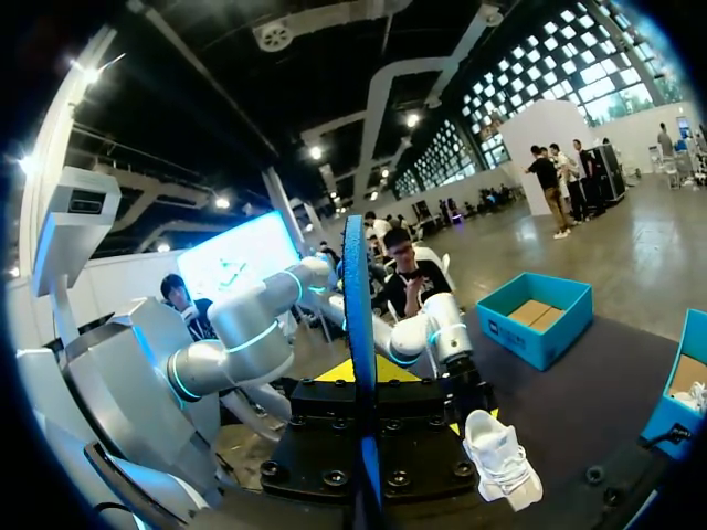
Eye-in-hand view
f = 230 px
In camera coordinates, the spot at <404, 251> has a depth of 1533 millimetres.
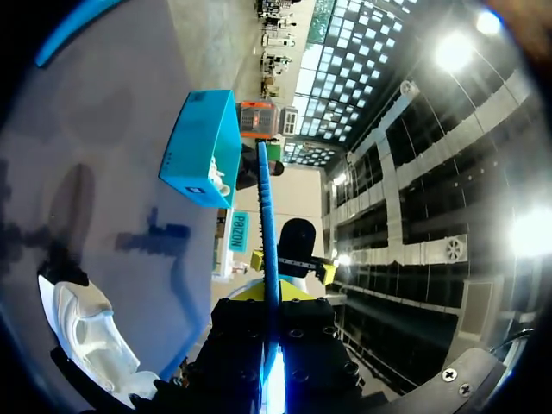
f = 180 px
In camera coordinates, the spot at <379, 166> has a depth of 6145 millimetres.
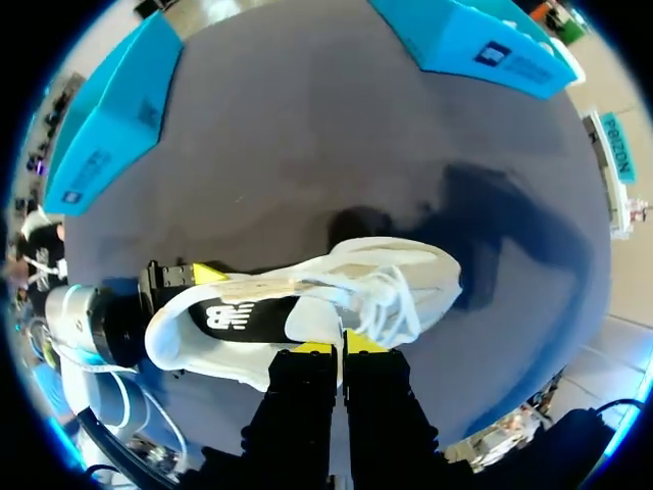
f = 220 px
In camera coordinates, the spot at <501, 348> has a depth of 232 millimetres.
